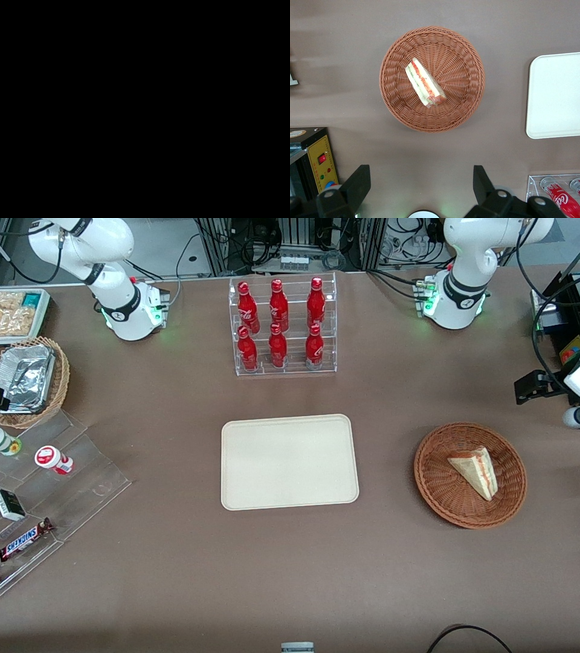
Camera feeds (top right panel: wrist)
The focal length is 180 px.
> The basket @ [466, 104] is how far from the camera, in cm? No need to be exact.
52 centimeters.
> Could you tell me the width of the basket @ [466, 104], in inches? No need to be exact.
11 inches.
